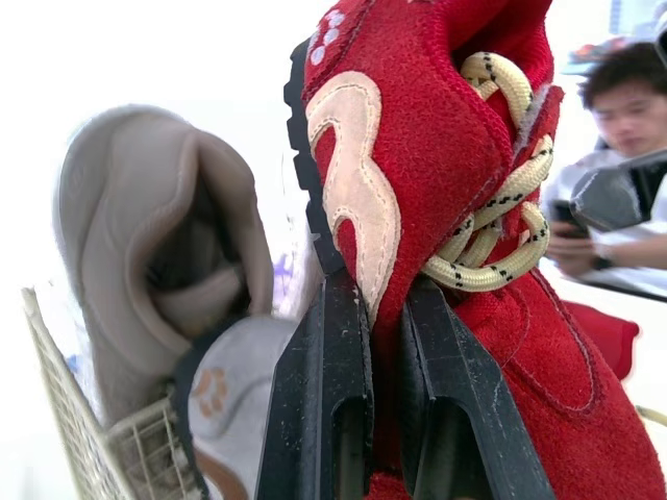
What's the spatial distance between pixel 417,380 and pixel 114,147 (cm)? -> around 14.7 cm
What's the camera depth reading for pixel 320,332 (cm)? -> around 6.9 cm
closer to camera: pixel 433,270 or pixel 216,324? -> pixel 433,270
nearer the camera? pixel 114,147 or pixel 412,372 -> pixel 412,372
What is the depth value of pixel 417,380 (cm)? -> around 6.5 cm
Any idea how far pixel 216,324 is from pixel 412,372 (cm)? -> around 13.6 cm
